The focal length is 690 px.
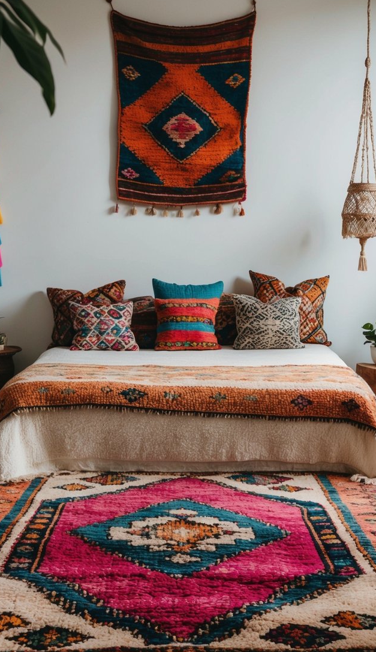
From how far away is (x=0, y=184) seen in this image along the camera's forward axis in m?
4.83

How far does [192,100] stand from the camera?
4831 mm

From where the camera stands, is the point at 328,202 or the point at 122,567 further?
the point at 328,202

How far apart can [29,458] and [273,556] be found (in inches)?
54.7

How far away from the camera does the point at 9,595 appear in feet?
6.68

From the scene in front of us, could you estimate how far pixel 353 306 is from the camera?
16.1 ft

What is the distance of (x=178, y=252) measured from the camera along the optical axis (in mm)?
4901

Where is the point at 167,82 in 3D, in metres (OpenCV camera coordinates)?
(-0.14, -1.71, 4.81)

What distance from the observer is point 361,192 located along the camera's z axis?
14.5 feet

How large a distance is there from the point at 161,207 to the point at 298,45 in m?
1.46

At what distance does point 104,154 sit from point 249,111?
107 centimetres

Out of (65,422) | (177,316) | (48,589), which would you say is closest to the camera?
(48,589)

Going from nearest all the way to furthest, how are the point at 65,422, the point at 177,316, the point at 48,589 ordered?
the point at 48,589
the point at 65,422
the point at 177,316

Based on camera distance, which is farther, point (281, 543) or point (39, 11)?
point (39, 11)

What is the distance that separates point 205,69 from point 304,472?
2.96m

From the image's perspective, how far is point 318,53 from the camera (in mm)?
4760

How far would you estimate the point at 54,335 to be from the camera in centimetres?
471

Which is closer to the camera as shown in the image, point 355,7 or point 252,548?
point 252,548

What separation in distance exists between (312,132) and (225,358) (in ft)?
6.06

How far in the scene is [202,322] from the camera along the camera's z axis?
4469 mm

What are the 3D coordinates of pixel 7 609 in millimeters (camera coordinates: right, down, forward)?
(-514, 809, 1958)

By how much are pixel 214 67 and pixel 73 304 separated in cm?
194

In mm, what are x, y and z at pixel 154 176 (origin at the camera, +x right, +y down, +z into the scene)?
(-237, -1057, 4847)
